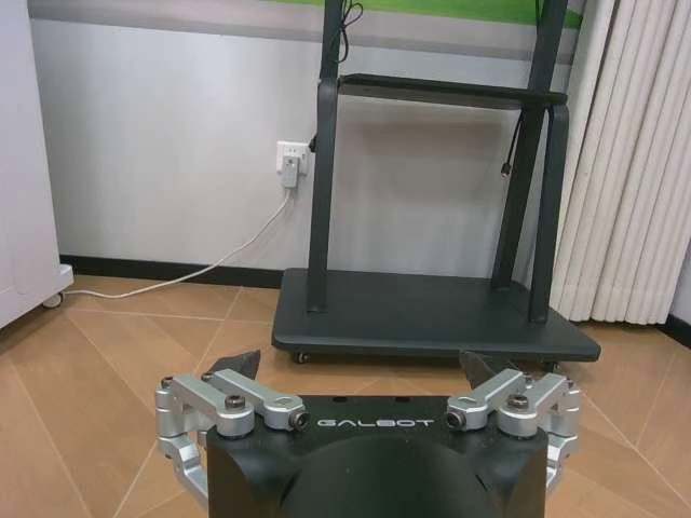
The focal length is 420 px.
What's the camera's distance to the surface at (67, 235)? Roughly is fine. 124 cm
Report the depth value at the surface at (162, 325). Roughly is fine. 102 cm
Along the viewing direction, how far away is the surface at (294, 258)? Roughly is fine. 127 cm
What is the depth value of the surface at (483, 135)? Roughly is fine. 117 cm
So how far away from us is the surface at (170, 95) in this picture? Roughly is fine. 113 cm
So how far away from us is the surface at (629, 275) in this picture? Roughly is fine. 114 cm
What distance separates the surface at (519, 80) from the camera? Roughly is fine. 113 cm
